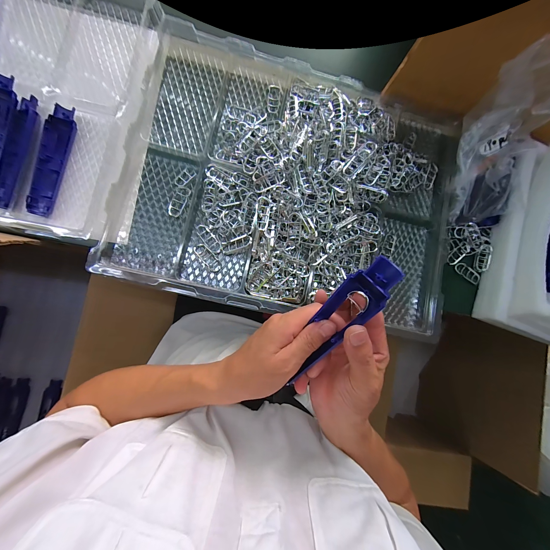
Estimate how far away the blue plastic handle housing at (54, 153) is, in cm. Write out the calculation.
Opposite edges: (66, 108), (35, 215)
Real span ≈ 16.7 cm
Apparent span = √((66 - 35)² + (215 - 108)²) = 111 px
Focal length ≈ 230 px
Depth = focal length × real span / apparent span = 230 × 16.7 / 111 = 34.6 cm
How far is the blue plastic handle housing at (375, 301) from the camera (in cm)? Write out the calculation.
Opposite edges: (385, 257), (286, 385)
Real span ≈ 16.0 cm
Apparent span = √((385 - 286)² + (385 - 257)²) = 162 px
Depth = focal length × real span / apparent span = 230 × 16.0 / 162 = 22.7 cm
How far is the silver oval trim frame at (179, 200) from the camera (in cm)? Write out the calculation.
Opposite edges: (186, 187), (172, 217)
Real span ≈ 5.3 cm
Apparent span = √((186 - 172)² + (217 - 187)²) = 33 px
Depth = focal length × real span / apparent span = 230 × 5.3 / 33 = 36.9 cm
